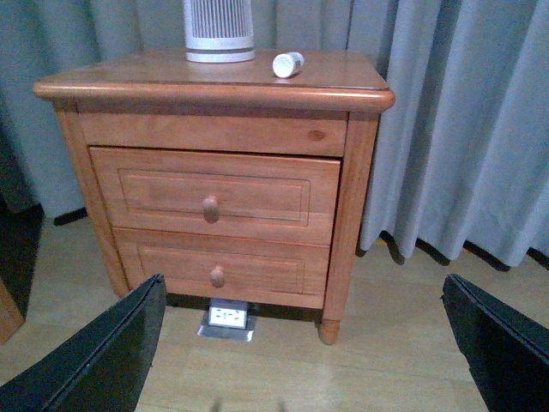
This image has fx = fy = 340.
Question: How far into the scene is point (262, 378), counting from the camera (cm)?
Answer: Approximately 63.8 centimetres

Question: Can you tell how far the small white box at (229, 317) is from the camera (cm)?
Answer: Approximately 72.6 centimetres

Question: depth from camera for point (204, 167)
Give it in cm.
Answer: Approximately 50.5 centimetres

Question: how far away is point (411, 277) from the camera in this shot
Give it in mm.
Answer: Approximately 864 millimetres

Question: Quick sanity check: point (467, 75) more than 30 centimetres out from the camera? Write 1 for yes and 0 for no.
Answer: 1

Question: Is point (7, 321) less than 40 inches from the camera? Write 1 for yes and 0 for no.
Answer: 1

